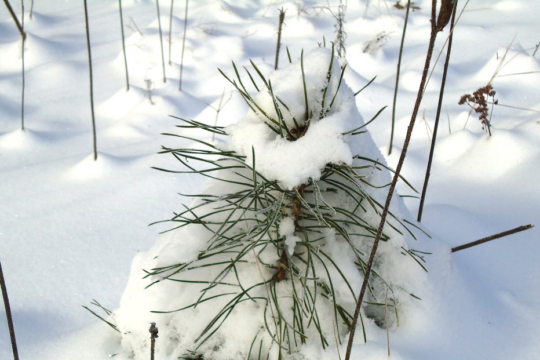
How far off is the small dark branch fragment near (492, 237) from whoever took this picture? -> 22 in
